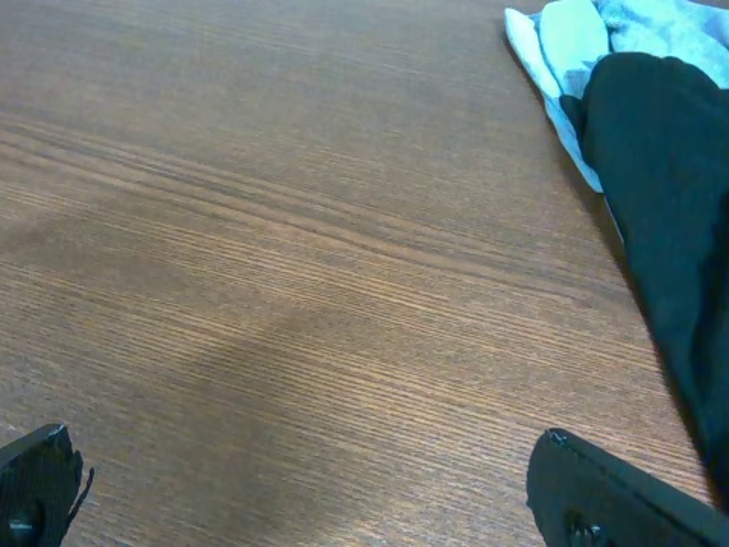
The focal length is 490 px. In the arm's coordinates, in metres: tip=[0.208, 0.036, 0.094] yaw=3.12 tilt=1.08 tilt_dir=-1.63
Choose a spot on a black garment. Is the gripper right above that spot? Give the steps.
Black garment: at (687, 143)
Where the gripper would land: (282, 540)
Offset right in the image ≈ 0.225 m
Offset up in the image ≈ 0.202 m
Image right, in the arm's axes = (cos(yaw), sin(yaw)) = (cos(3.12), sin(3.12)) = (-1.000, 0.022)
Image up, in the arm's axes = (-sin(yaw), cos(yaw)) = (-0.022, -1.000)
Move = offset right × image right + offset up × image up = 0.225 × (-1.000, 0.022) + 0.202 × (-0.022, -1.000) = (-0.229, -0.197) m
Goal = tip + move = (0.208, 0.036) + (-0.229, -0.197) = (-0.021, -0.161) m
Distance to move = √((-0.229)² + (-0.197)²) = 0.302 m
Lined up (within 0.02 m)? 0.302 ≥ 0.02, so no
